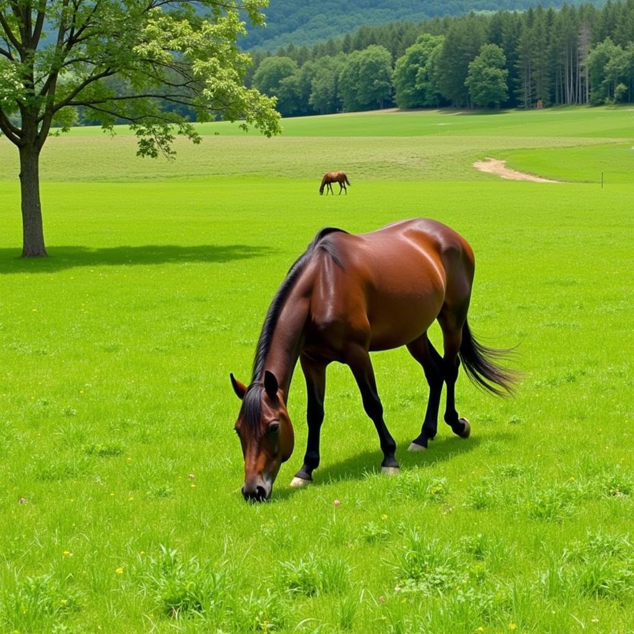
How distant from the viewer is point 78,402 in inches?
431

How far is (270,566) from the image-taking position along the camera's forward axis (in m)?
5.55

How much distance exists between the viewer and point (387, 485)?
23.6ft

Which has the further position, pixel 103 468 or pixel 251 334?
pixel 251 334

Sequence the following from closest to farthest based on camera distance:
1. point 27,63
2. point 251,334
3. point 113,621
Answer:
1. point 113,621
2. point 251,334
3. point 27,63

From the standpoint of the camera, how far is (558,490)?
22.3 ft

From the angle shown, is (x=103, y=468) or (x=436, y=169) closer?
(x=103, y=468)

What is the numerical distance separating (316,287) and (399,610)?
3.47 m

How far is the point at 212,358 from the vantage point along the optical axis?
45.1ft

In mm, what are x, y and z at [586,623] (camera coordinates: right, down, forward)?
(1494, 1697, 4594)

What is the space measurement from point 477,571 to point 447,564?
20 cm

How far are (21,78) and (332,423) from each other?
19.9m

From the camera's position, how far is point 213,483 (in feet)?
24.5

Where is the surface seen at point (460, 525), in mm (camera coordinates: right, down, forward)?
(1072, 1557, 6176)

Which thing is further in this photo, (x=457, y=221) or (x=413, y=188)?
(x=413, y=188)

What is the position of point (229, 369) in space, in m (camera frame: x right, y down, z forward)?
(-1.36, 0.81, 12.91)

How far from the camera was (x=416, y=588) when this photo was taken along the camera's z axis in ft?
16.5

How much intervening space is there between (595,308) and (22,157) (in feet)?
64.1

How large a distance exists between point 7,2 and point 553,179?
50.9 m

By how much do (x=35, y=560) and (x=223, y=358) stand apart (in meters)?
7.99

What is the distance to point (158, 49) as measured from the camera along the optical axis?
87.4ft

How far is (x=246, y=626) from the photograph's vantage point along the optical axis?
4.63 metres

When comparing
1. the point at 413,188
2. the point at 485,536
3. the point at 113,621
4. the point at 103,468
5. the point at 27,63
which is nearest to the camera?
the point at 113,621
